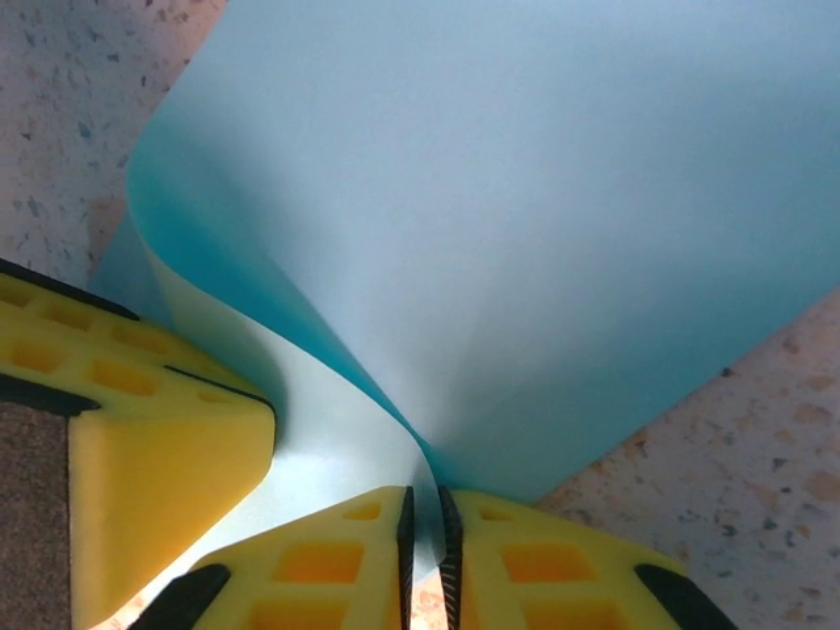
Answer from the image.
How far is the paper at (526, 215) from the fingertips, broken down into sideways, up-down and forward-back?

0.014 metres right; 0.052 metres up; 0.008 metres forward

